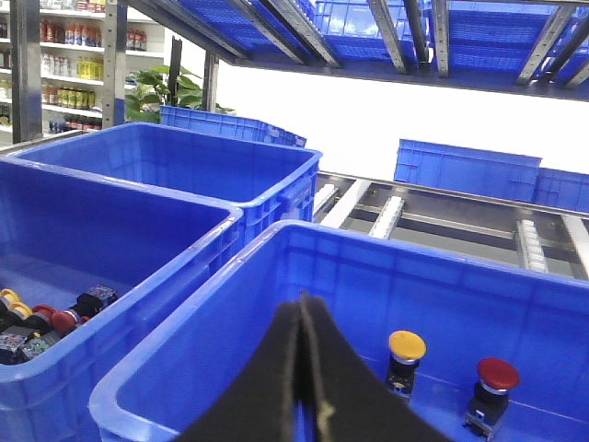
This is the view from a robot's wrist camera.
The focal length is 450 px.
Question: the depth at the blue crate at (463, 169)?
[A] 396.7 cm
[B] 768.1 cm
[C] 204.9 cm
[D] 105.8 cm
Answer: D

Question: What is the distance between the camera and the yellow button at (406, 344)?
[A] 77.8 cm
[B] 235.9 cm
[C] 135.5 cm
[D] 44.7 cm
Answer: D

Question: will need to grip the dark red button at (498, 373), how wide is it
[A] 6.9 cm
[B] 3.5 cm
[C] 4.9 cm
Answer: B

